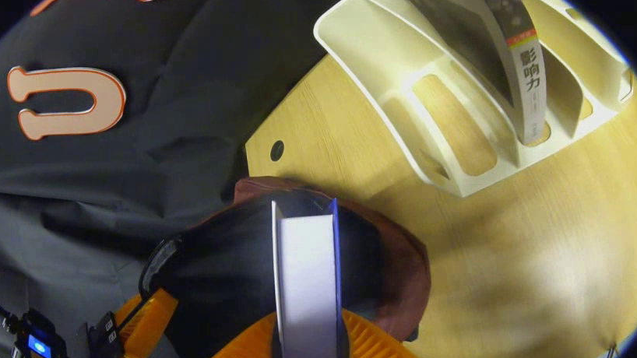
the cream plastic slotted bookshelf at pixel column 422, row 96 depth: 13 in.
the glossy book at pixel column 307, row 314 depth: 4 in.
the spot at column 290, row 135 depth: 23 in.
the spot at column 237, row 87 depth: 19 in.
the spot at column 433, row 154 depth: 12 in.
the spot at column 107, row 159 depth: 20 in.
